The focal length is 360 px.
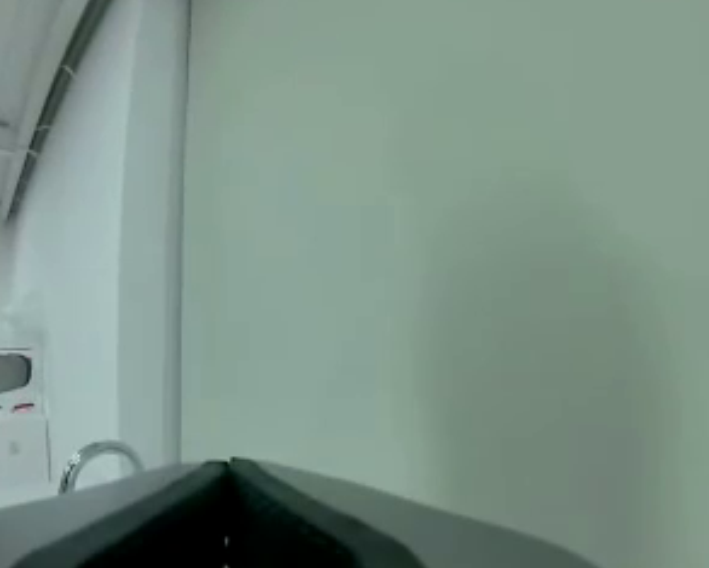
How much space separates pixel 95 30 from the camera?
1219 millimetres

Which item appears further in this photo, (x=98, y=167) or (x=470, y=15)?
(x=98, y=167)

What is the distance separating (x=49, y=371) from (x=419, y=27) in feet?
5.576

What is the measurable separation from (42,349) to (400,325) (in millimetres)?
1642

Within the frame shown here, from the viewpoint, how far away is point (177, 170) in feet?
2.914

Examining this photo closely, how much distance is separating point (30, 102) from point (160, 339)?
201.3 centimetres

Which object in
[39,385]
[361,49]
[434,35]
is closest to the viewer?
[434,35]

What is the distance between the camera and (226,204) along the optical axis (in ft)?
2.490

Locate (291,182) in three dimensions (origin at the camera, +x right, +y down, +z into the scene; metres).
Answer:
(-0.108, -0.186, 0.650)

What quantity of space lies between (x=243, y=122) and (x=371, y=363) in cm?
58.8

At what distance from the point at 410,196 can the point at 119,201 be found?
2.260ft

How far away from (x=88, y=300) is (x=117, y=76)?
73.7 centimetres

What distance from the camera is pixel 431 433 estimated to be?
471 mm

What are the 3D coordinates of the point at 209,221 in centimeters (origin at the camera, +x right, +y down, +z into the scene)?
(-32.9, -14.9, 79.3)

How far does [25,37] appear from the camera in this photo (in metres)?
1.204

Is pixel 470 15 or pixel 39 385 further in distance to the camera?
pixel 39 385

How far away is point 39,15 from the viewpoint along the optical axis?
1.129 m

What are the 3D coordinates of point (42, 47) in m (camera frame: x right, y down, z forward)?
(-1.627, -1.393, 1.315)

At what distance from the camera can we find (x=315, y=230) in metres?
0.609

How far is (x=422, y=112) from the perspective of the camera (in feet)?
1.689

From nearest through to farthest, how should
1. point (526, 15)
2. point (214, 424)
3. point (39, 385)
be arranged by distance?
point (526, 15)
point (214, 424)
point (39, 385)

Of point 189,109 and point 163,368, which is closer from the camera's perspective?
point 163,368

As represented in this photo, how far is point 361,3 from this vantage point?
582mm
